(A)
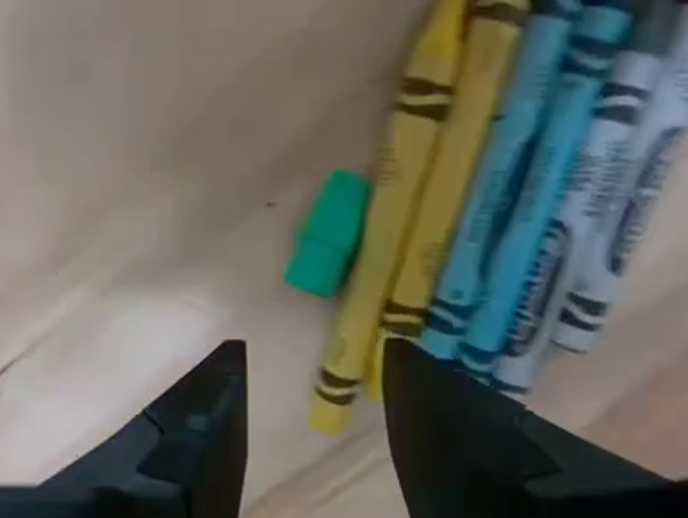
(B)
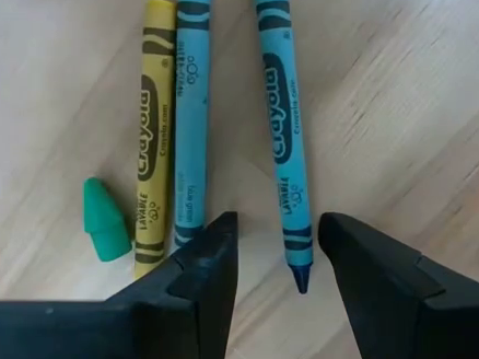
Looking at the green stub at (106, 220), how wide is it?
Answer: 1.1 cm
